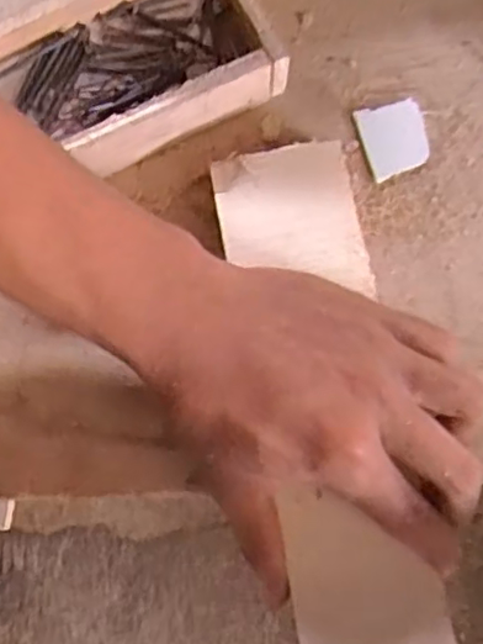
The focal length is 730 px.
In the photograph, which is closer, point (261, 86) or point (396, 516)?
point (396, 516)

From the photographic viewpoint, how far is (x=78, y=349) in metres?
0.355

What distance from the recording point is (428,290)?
1.157 feet

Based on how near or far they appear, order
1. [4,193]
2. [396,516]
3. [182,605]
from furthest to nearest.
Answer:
[182,605] → [396,516] → [4,193]

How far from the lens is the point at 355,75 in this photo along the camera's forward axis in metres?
0.372

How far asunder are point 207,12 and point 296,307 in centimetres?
16.1

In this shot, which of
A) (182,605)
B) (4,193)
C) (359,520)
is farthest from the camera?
(182,605)

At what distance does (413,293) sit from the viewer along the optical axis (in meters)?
0.353

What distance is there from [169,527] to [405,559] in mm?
791

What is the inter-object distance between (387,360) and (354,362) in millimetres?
17

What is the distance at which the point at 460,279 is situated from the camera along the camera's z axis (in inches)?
13.88

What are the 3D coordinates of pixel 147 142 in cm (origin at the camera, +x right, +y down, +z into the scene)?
(-4.5, -8.7, 35.0)

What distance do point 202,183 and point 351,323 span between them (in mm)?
115

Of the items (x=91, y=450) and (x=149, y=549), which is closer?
(x=91, y=450)

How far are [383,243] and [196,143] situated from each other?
0.107m

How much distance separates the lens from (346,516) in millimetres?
325

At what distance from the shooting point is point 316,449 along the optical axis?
279mm

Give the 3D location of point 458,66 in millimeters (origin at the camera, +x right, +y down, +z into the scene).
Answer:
(114, -133, 371)

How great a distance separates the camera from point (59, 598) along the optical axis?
1041mm

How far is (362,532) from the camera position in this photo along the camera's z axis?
324 millimetres

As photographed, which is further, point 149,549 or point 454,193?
point 149,549

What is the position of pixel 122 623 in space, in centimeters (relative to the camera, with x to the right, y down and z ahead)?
(-16.1, 40.9, 102.9)

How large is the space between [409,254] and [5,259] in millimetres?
190
